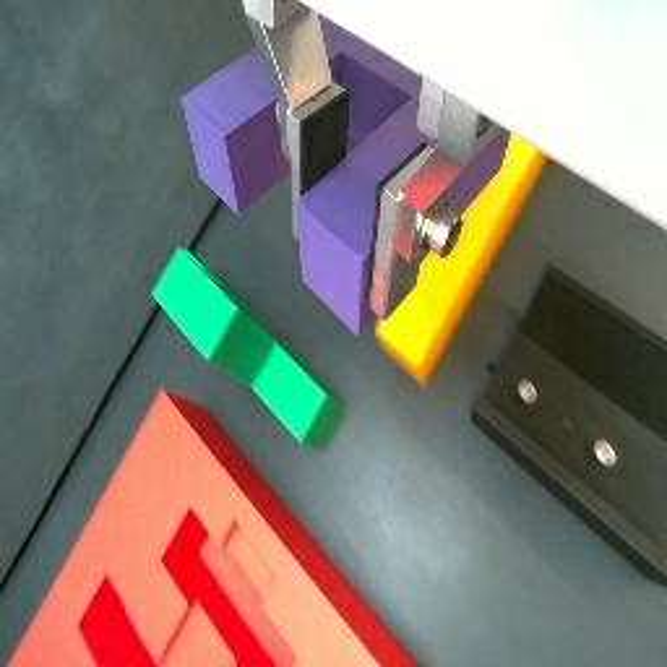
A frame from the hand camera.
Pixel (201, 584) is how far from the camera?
29.0 cm.

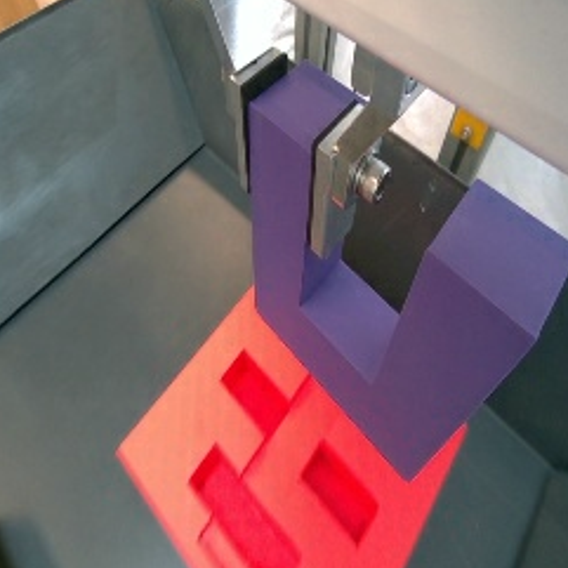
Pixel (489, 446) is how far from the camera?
39.3 cm.

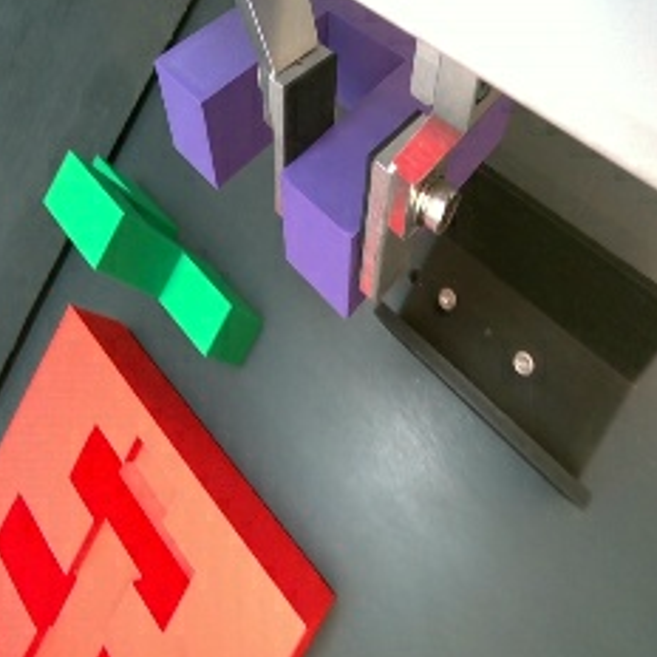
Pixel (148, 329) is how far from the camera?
34.9 cm.

